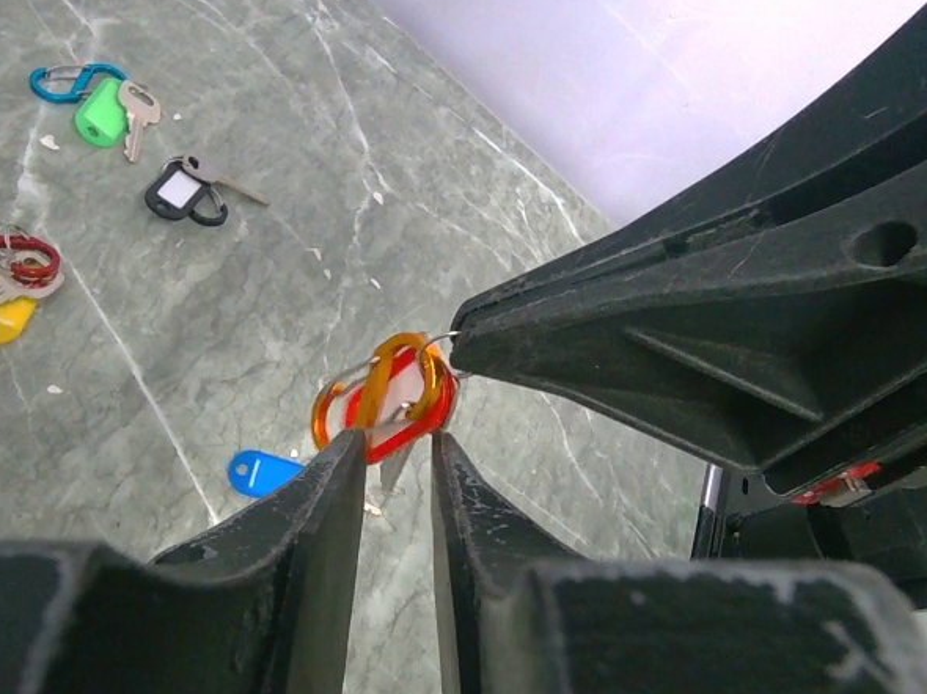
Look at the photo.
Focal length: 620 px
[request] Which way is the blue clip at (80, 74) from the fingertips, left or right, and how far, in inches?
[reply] Estimate: 7.6 inches left.
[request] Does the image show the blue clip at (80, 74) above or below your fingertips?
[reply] In the image, the blue clip at (80, 74) is above the fingertips.
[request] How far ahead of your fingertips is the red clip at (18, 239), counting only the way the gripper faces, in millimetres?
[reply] 140 millimetres from the fingertips.
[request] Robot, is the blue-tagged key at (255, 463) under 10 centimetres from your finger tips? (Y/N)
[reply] N.
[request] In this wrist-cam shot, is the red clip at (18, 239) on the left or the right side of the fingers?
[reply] My answer: left.
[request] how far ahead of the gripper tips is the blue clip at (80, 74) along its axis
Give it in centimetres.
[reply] Approximately 26.0 centimetres.
